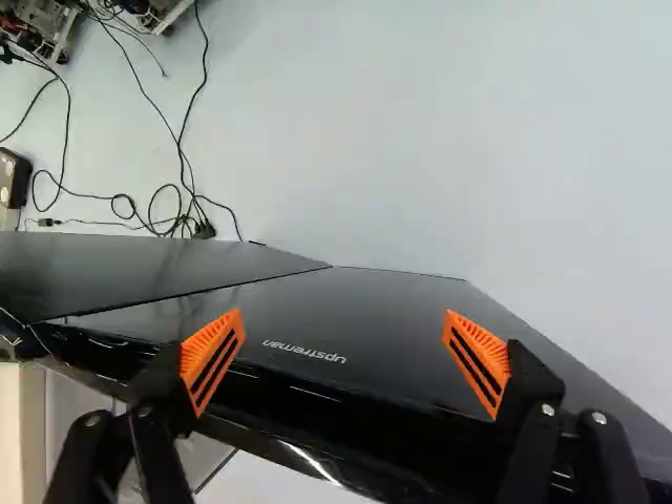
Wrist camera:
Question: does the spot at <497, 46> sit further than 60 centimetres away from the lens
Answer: yes

